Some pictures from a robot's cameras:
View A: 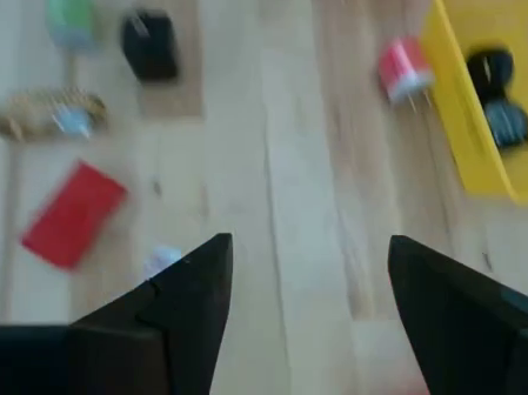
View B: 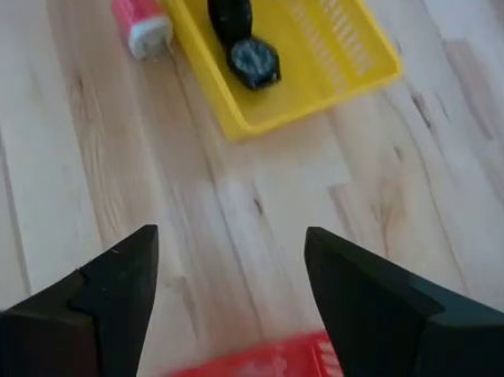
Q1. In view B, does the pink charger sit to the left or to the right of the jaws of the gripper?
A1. Left.

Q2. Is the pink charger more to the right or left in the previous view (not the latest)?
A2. Right.

